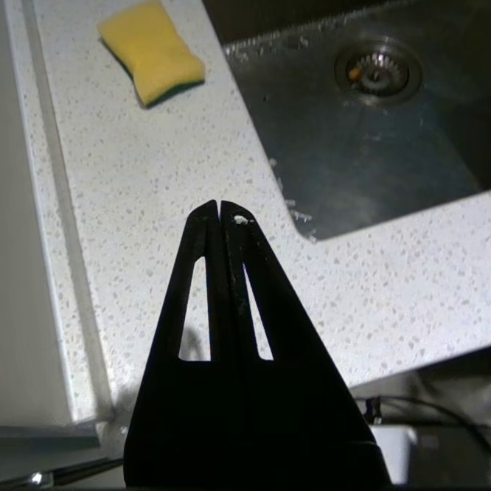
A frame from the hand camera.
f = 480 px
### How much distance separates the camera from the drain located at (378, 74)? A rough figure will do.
67 cm

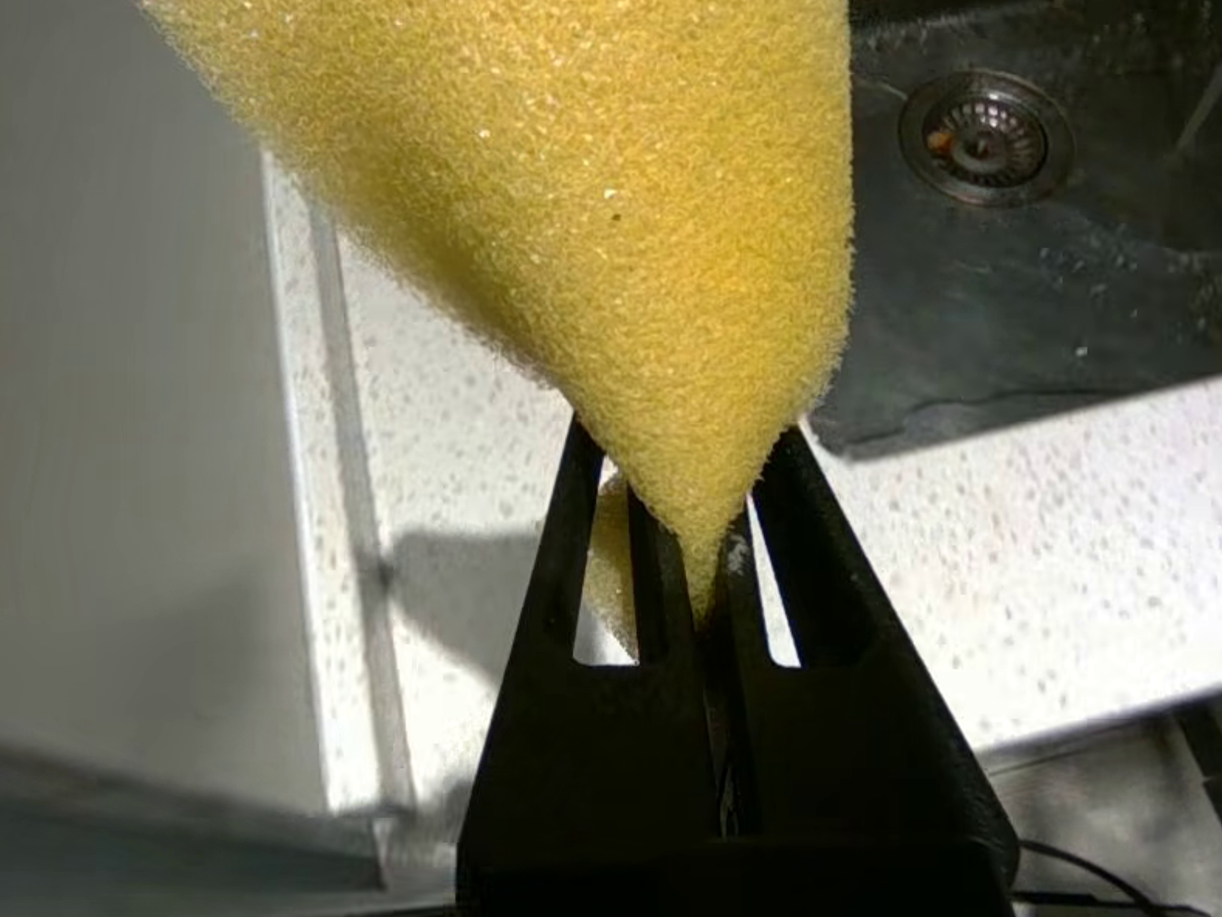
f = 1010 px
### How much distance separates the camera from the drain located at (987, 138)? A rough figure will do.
70 cm

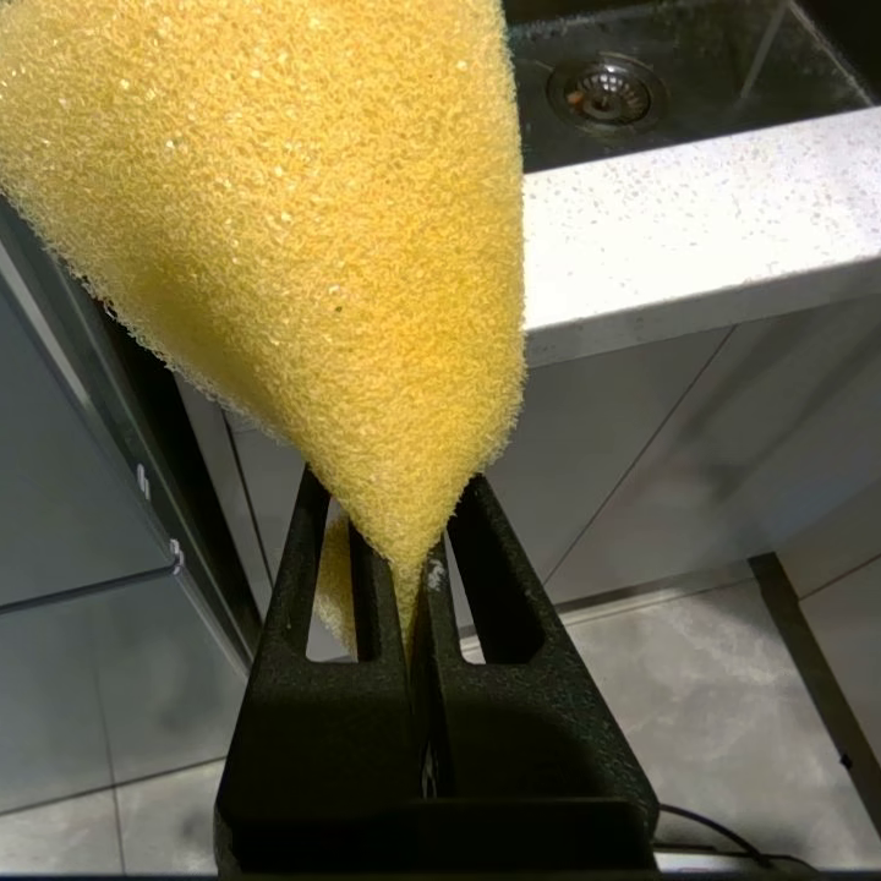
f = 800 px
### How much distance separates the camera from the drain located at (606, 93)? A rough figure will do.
79 cm

